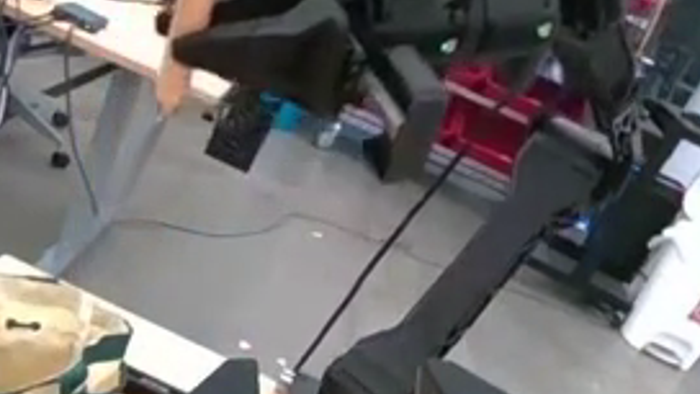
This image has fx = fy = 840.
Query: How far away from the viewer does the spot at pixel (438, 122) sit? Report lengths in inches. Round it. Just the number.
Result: 15
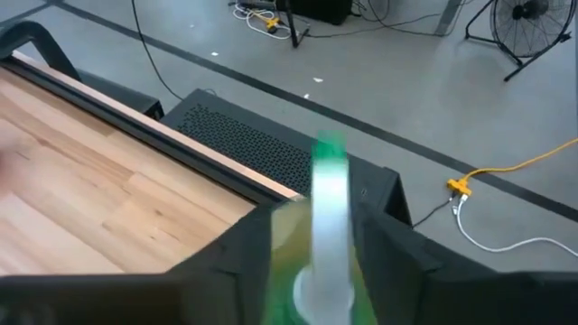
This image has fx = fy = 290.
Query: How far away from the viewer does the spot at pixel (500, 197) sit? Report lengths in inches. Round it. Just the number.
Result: 54
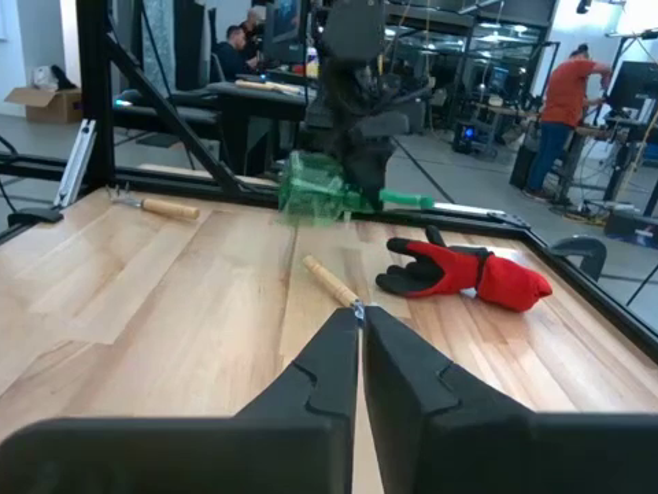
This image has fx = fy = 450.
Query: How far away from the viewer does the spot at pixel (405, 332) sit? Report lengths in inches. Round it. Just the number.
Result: 3
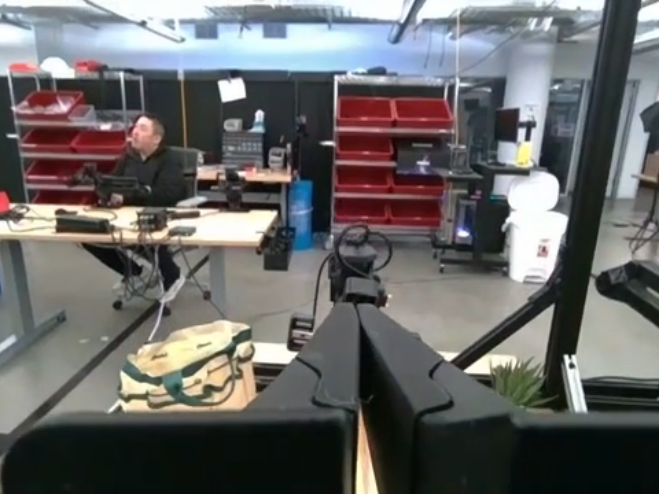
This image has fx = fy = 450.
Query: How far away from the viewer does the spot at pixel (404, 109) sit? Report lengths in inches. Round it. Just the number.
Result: 185
